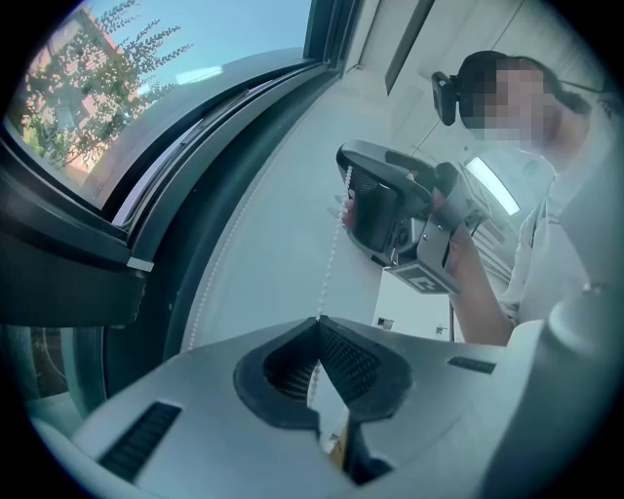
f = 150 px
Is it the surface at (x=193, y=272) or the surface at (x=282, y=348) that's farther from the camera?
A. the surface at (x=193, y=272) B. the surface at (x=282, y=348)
A
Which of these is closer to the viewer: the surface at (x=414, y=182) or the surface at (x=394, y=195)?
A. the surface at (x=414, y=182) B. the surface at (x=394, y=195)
A
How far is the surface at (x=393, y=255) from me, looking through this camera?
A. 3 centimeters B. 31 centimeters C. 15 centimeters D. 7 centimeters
C
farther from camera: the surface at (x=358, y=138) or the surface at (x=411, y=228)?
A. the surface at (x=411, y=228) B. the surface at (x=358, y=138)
B
